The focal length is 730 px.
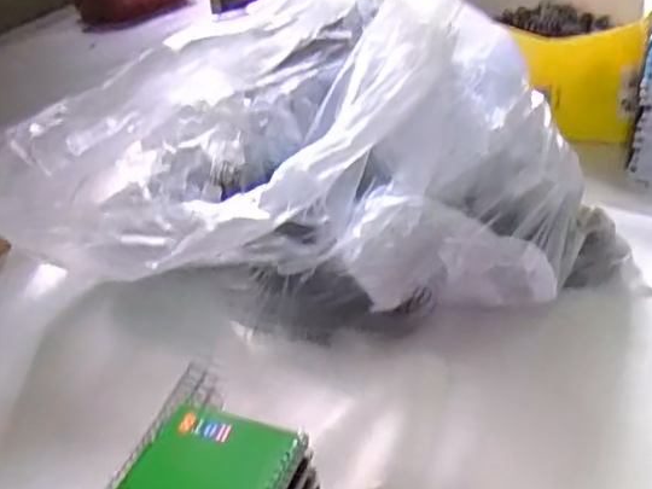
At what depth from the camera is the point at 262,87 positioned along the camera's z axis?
67.6 cm

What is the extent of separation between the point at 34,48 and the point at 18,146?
682 millimetres

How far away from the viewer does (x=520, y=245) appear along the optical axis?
1.832 feet

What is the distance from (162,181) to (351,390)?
22.8cm

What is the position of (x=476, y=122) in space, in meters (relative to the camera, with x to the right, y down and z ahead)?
(0.122, -0.099, 0.587)

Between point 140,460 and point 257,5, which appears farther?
point 257,5

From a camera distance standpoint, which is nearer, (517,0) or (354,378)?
(354,378)

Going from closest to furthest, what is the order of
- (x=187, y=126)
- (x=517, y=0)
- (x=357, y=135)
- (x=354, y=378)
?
(x=357, y=135) < (x=354, y=378) < (x=187, y=126) < (x=517, y=0)

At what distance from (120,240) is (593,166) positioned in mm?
516

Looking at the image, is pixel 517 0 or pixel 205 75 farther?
pixel 517 0

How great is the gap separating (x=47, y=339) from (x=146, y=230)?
131mm

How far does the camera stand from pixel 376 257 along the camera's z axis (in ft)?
1.83

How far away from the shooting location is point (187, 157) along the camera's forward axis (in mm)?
616

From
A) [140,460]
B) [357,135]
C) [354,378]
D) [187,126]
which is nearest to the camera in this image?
[140,460]

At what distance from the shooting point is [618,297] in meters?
0.60

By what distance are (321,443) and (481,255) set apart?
0.19 meters

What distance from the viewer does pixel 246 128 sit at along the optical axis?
642 mm

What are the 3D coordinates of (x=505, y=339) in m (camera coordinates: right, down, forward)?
(0.135, 0.071, 0.545)

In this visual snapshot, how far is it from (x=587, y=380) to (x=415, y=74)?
246mm

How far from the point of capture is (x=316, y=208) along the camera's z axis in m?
0.52

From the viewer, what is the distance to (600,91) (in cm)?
78.4

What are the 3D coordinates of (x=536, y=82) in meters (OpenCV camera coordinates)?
(0.228, -0.175, 0.781)

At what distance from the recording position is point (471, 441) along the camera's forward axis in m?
0.48
